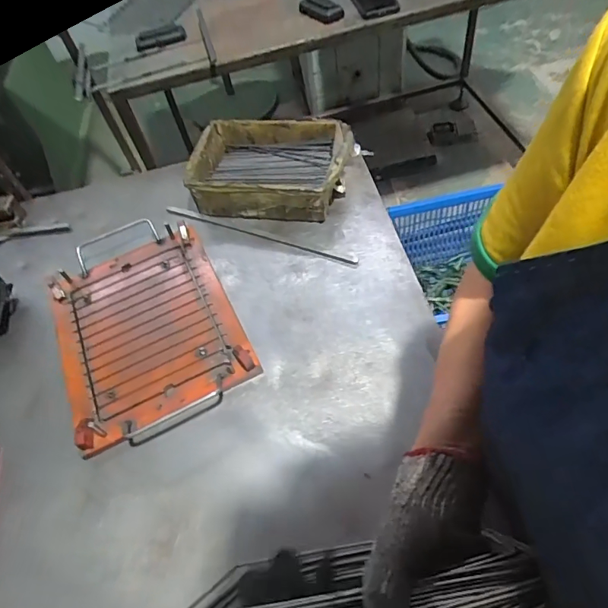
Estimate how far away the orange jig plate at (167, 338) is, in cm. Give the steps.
Edges: (88, 240), (178, 424)
Physical size ≈ 30.0 cm
Size in the image = √((178 − 88)² + (424 − 240)²) = 205 px
Focal length ≈ 460 px
Distance from the camera = focal length × physical size ÷ size in the image = 460 × 30.0 ÷ 205 = 67.3 cm
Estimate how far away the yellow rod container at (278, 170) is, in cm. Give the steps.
Edges: (185, 170), (344, 170)
Physical size ≈ 27.2 cm
Size in the image = 344 − 185 = 159 px
Distance from the camera = focal length × physical size ÷ size in the image = 460 × 27.2 ÷ 159 = 78.7 cm
